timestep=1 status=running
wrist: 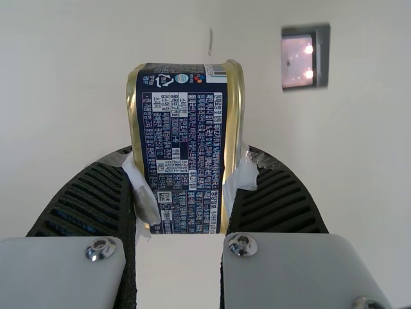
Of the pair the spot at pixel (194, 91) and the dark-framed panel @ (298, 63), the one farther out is the dark-framed panel @ (298, 63).
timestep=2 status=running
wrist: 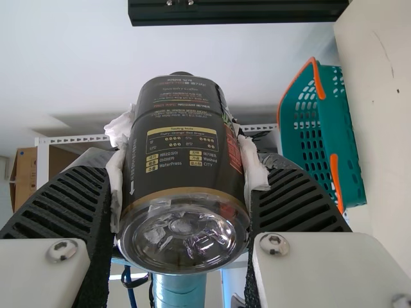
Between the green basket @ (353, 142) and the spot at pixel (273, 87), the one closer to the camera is the green basket @ (353, 142).
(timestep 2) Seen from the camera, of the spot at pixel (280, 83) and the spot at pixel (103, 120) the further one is the spot at pixel (103, 120).
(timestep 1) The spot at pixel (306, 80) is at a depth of 26.3 centimetres.
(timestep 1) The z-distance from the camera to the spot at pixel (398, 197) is 33.0 centimetres.
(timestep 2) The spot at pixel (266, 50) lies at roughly 72.4 centimetres from the camera.
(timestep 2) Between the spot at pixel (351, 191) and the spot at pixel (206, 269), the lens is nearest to the spot at pixel (206, 269).
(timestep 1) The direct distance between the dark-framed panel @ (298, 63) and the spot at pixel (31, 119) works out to 26.2 centimetres.
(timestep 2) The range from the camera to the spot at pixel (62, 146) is 120.9 centimetres.
